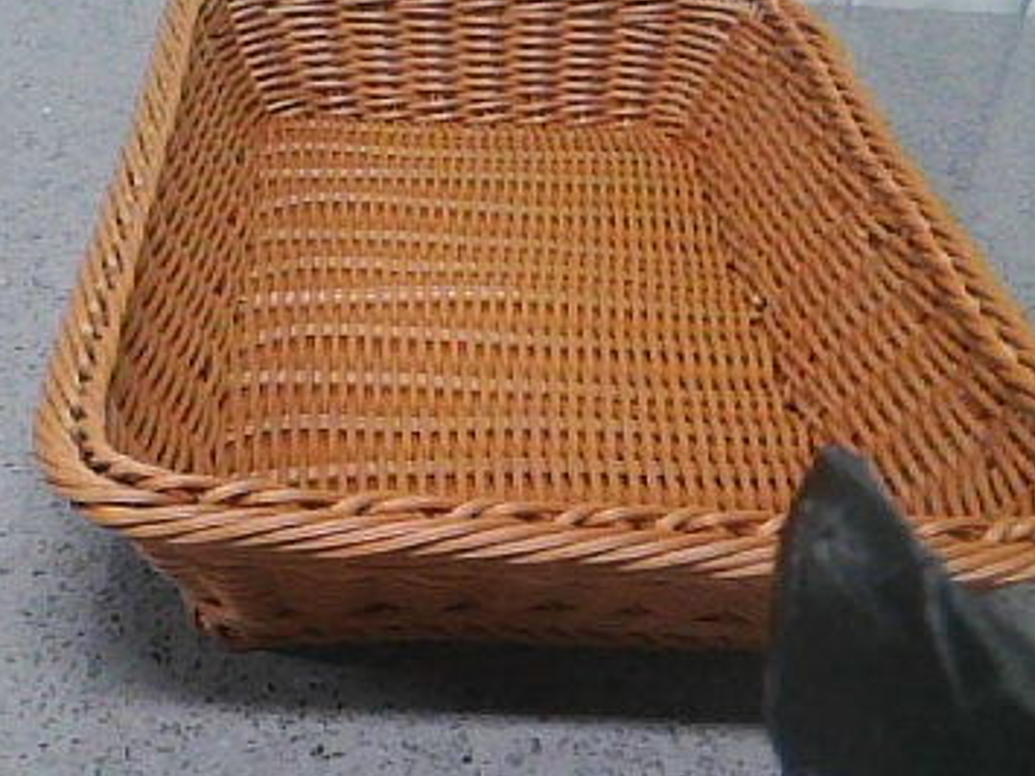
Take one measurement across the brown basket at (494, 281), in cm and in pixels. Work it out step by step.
Real size ≈ 24.1 cm
Edges: (74, 300), (1004, 300)
Size in the image = 1004 - 74 = 930 px
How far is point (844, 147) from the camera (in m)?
0.463
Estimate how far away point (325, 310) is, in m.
0.456
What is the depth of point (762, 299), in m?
0.469
